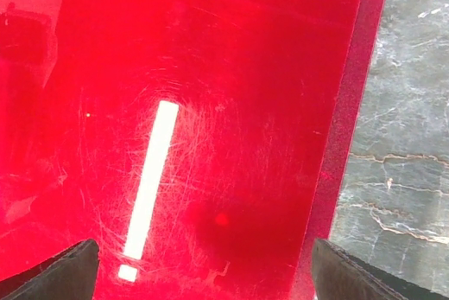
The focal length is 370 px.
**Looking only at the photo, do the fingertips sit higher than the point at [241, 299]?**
Yep.

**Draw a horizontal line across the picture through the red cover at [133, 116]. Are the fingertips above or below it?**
Below.

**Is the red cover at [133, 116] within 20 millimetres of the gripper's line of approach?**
Nope.

